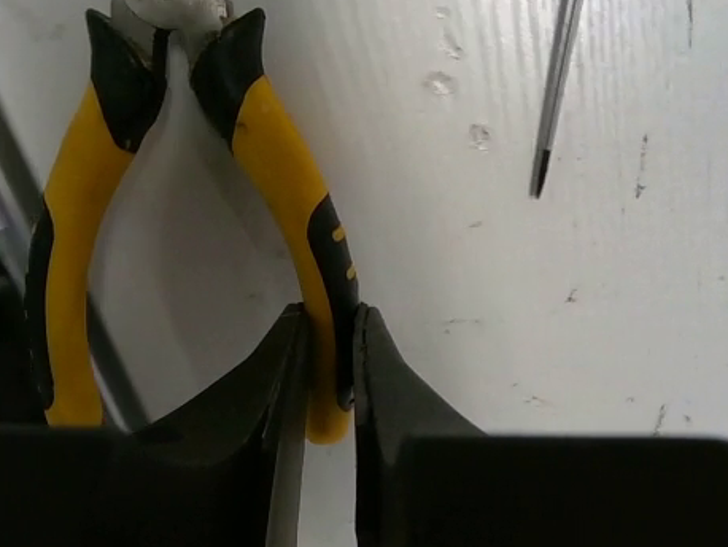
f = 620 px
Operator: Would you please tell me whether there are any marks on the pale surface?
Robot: Yes, the pale surface has several dark scuffs and small dents.
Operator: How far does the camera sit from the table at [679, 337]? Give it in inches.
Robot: 6.5 inches
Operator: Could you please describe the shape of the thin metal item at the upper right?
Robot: It is a long, straight, slender rod with a narrow dark tip.
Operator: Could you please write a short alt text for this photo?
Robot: A robot gripper closes around one handle of a hand tool above a scuffed white surface.
